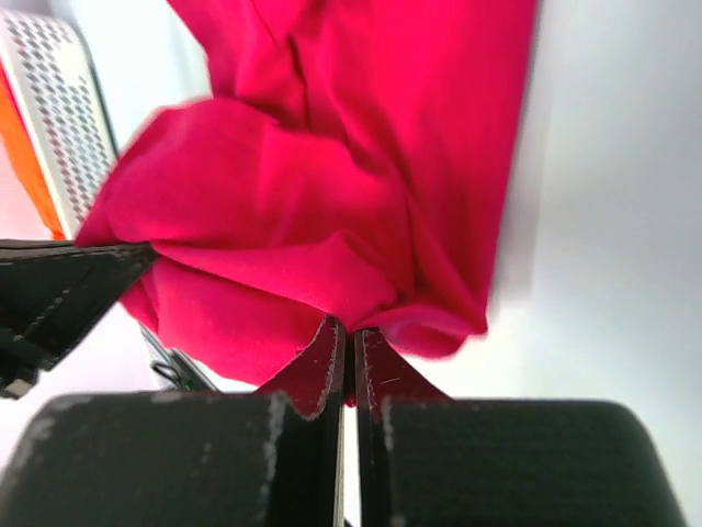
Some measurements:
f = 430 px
Operator: the camera and the cloth seen at column 329, row 198 more than 0.3 m apart?
[A] Yes [B] No
Robot: B
Operator: Which object lies further away from the lens, pixel column 75, row 52 or pixel column 23, row 286?
[A] pixel column 23, row 286 [B] pixel column 75, row 52
Robot: B
Operator: Pixel column 613, row 116 vs pixel column 420, row 209, which is nearer the lens?
[A] pixel column 613, row 116 [B] pixel column 420, row 209
Robot: A
Operator: how far is pixel column 613, row 116 from the cloth seen at column 329, row 198 in real life
[A] 0.704 m [B] 0.123 m [C] 0.220 m [D] 0.393 m
Robot: B
Operator: Pixel column 369, row 336 vs pixel column 547, row 237: is the first one nearer the camera?
[A] No [B] Yes
Robot: B
Operator: Tell me how far into the scene pixel column 326, row 299 sits, measured from the camera.
[A] 0.158 m [B] 0.335 m
Robot: A
